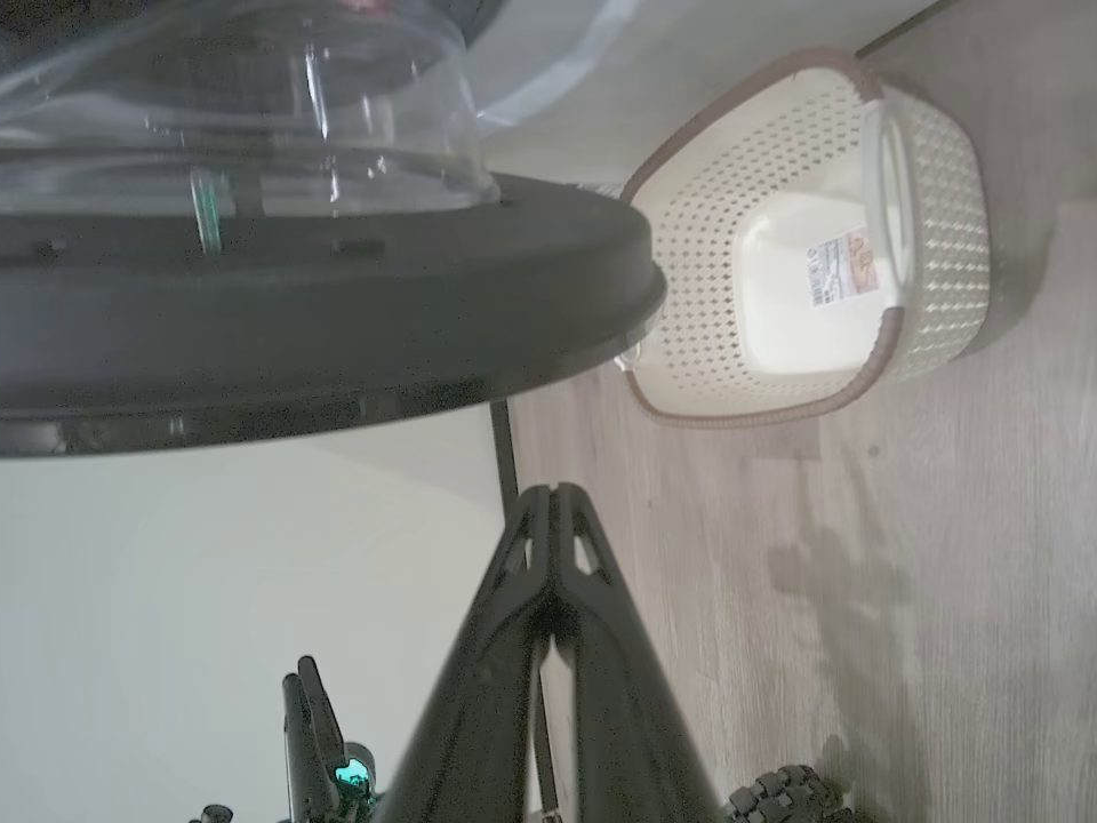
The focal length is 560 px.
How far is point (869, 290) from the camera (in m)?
0.505
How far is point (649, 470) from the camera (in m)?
0.885
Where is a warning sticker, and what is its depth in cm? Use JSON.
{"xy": [841, 258], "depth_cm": 52.9}
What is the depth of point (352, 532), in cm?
115.4
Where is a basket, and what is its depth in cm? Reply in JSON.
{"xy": [806, 196], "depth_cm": 54.1}
